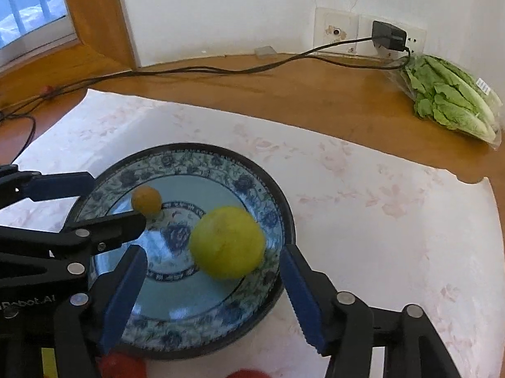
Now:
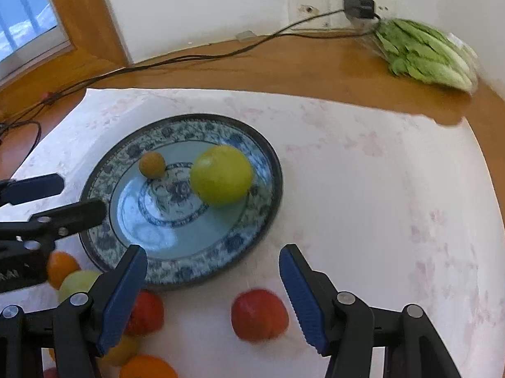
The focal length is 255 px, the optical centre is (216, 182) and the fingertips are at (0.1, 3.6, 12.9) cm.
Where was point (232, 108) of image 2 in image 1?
[244, 139]
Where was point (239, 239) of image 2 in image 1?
[237, 310]
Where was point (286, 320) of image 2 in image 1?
out of view
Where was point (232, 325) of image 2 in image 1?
out of view
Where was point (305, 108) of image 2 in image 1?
[325, 148]
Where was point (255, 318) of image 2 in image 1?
out of view
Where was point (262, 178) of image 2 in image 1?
[271, 238]
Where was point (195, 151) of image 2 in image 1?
[197, 190]
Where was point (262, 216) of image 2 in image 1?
[267, 285]
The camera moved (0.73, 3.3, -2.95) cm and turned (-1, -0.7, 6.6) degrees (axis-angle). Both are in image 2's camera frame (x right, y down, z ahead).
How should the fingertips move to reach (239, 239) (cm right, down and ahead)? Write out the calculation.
Same point in image 1: (237, 310)
Lens distortion: too large to triangulate
Estimated depth ≈ 16.9 cm
Right of the camera = (x − centre x) × depth ÷ focal length = (239 − 216) × 16.9 ÷ 255 = 1.5 cm
Down from the camera = (y − centre y) × depth ÷ focal length = (239 − 182) × 16.9 ÷ 255 = 3.8 cm
From the fingertips = (right, down, depth) − fingertips = (1.5, 3.8, 16.9) − (0.1, 3.6, 12.9) = (1.4, 0.2, 4.0) cm
Would the fingertips close on that exact spot? no
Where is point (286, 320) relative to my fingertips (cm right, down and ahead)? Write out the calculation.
Same point in image 1: out of view, so can't triangulate
Estimated depth ≈ 12.2 cm
Right of the camera ≈ 3.9 cm
Down from the camera ≈ 7.7 cm
From the fingertips = (right, down, depth) − fingertips = (3.9, 7.7, 12.2) − (0.1, 3.6, 12.9) = (3.8, 4.1, -0.7) cm
Would the fingertips close on that exact spot? no
